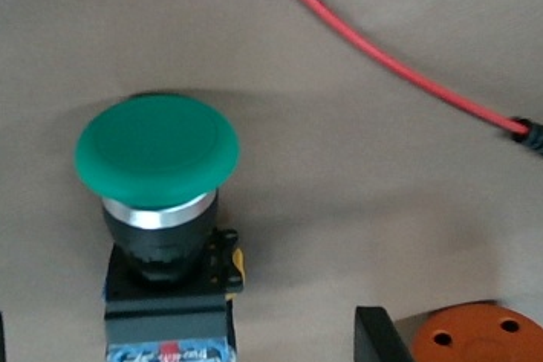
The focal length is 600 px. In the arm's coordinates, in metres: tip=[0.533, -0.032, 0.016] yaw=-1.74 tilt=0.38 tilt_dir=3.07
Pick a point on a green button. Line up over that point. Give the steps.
Green button: pixel (156, 229)
Where the gripper would land: (183, 322)
Error right in the picture: about -0.005 m
Error up in the picture: about 0.039 m
Picture right, in the arm's axes = (cos(yaw), sin(yaw)) = (cos(-1.74), sin(-1.74)) = (-0.168, -0.986)
Picture up, in the arm's axes = (-sin(yaw), cos(yaw)) = (0.986, -0.168)
Move = error right * picture right + error up * picture up = -0.005 * (-0.168, -0.986) + 0.039 * (0.986, -0.168) = (0.039, -0.002) m
Target = tip + move = (0.533, -0.032) + (0.039, -0.002) = (0.572, -0.034) m
Length of the move = sqrt(0.039^2 + (-0.002)^2) = 0.039 m
Already lined up (within 0.02 m)? 0.039 >= 0.02, so no
